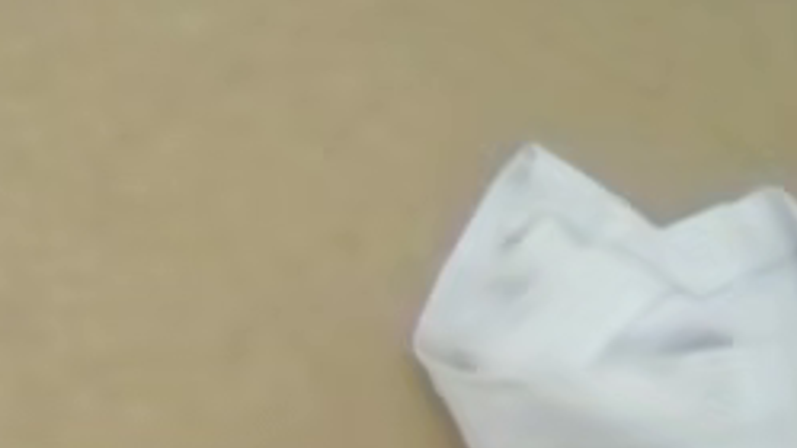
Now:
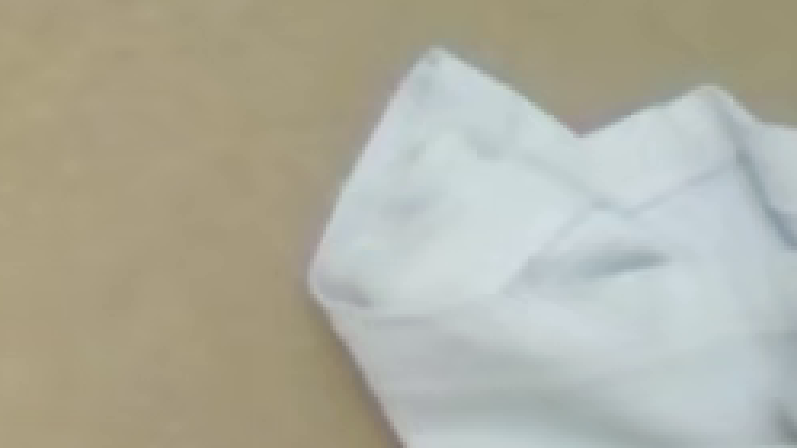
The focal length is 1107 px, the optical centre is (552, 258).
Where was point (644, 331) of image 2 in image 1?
[710, 402]
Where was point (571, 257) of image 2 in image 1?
[647, 334]
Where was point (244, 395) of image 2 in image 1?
[350, 443]
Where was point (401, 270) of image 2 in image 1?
[503, 340]
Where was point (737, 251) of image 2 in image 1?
[795, 336]
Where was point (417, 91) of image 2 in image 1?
[516, 181]
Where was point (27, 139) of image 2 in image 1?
[153, 200]
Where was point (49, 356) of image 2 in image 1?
[171, 399]
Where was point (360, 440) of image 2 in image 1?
out of view
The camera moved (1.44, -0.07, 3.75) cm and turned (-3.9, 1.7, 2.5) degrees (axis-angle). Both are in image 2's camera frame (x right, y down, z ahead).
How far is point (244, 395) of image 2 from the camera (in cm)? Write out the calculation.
In image 1: (350, 443)
Lens distortion: too large to triangulate
Depth ≈ 28.5 cm
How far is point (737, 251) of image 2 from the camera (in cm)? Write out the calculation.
In image 1: (795, 336)
Lens distortion: small
Corrected for the turn = (795, 336) rotated by (3.9, -1.7, -2.5) degrees = (762, 250)
Parallax in x = 762 - 737 = 25 px
Pixels from centre = 762 - 552 = 210 px
Depth = (focal length × move right - pixels from centre × move ahead) / parallax = (1107 × 1.44 - 210 × 3.75) / 25 = (1594.08 - 787.5) / 25 = 806.58 / 25 = 32.3 cm
